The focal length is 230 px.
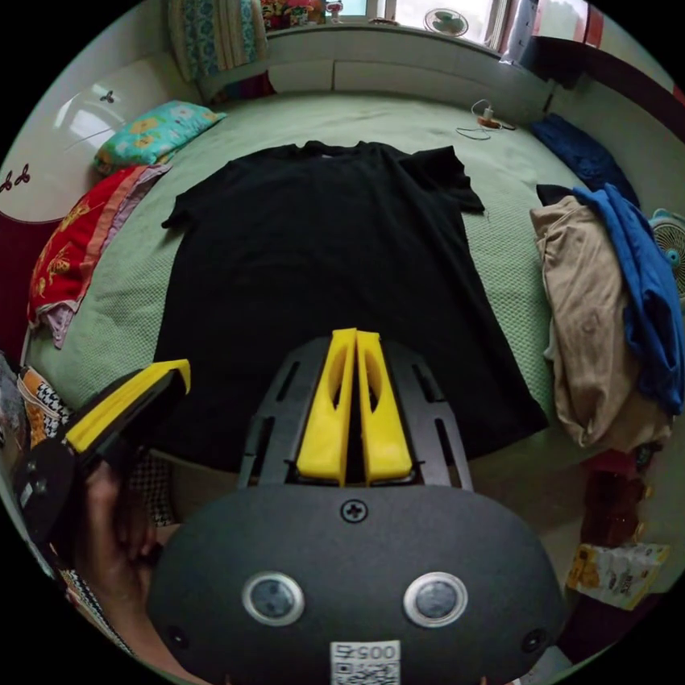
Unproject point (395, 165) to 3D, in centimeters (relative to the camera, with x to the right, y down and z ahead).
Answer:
(10.5, -37.9, 38.8)

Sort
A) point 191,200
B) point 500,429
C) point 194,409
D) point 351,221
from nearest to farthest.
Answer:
point 500,429 → point 194,409 → point 351,221 → point 191,200

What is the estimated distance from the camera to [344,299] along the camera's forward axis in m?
0.305

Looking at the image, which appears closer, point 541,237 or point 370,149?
point 541,237

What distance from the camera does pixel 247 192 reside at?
399mm

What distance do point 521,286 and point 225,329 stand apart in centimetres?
47.1

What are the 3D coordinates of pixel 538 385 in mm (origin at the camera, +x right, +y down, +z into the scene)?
(276, 63, 241)

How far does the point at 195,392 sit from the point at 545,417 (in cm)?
47.5

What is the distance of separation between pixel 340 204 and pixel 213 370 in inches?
13.55

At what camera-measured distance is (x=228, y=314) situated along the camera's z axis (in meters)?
0.311

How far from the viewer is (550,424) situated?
0.729 ft

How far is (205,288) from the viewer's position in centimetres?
32.7

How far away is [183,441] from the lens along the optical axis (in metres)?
0.267

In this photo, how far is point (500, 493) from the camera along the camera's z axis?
0.687 ft

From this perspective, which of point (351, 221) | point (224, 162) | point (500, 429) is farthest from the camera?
point (224, 162)

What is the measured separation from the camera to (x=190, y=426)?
0.270 m

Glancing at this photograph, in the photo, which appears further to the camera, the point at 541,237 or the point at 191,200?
the point at 191,200

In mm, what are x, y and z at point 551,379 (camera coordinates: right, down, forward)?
(306, 56, 240)

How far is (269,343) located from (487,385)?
290mm

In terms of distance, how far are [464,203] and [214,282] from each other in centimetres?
48.6

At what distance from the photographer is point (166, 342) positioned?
30.7 cm

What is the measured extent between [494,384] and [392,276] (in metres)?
0.206

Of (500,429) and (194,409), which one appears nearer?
(500,429)
